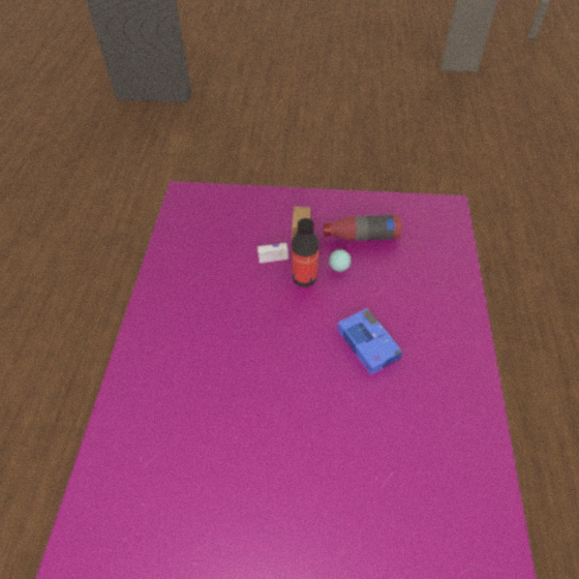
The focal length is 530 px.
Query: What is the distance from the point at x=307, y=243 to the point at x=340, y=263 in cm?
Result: 11 centimeters
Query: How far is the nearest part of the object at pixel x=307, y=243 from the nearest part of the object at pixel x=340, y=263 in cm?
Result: 3 centimeters
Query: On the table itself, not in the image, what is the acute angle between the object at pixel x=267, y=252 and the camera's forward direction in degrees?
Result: 81°
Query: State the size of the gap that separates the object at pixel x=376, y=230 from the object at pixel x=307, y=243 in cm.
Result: 8 centimeters
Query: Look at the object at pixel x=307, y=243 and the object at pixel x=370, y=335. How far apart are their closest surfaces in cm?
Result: 11 centimeters
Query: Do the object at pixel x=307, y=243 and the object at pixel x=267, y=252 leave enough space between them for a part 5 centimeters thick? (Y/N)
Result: N
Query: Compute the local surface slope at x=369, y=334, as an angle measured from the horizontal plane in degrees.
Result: 0°
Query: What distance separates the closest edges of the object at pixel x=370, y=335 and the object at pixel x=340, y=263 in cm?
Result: 11 centimeters
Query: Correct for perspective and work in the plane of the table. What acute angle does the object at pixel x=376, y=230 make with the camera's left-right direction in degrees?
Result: 2°
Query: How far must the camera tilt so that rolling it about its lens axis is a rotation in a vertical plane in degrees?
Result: 52°
